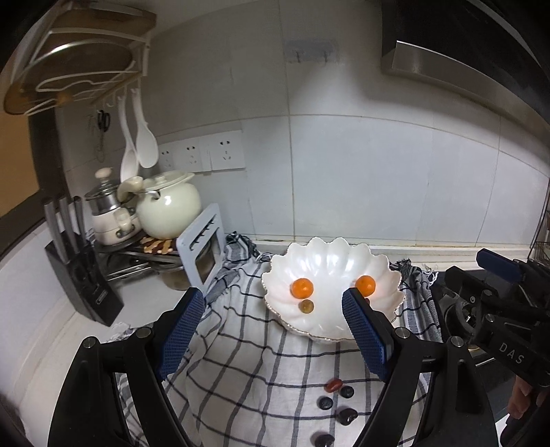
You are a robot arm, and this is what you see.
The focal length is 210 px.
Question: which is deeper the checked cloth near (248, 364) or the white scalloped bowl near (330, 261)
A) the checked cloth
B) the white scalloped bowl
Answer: B

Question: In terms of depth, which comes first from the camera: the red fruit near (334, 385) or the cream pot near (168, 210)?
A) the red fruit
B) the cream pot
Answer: A

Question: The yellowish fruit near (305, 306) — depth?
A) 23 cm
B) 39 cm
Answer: B

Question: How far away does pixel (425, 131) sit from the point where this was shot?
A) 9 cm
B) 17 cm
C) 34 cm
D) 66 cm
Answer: C

